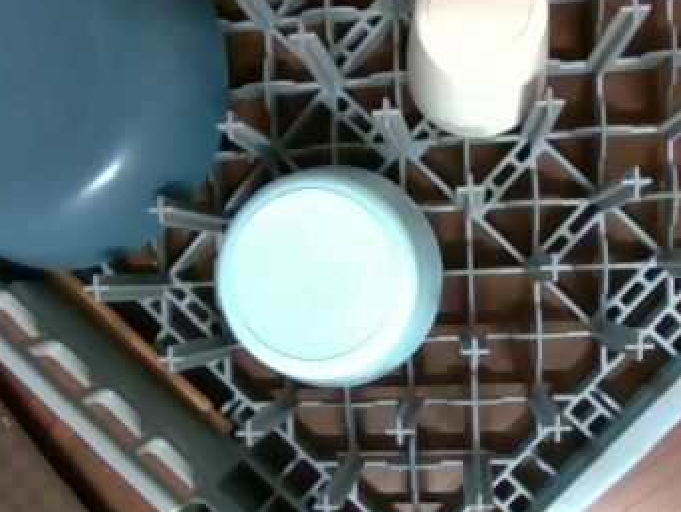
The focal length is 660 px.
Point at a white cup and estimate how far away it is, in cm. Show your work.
Location: (476, 39)
Opposite edges: (407, 62), (545, 62)
Size in pixels = 545 - 407 = 138 px
True size ≈ 6.3 cm
Distance from the camera = focal length * true size / size in pixels = 660 * 6.3 / 138 = 30.1 cm
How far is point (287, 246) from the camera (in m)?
0.310
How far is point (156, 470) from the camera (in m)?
0.337
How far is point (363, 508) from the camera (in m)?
0.403
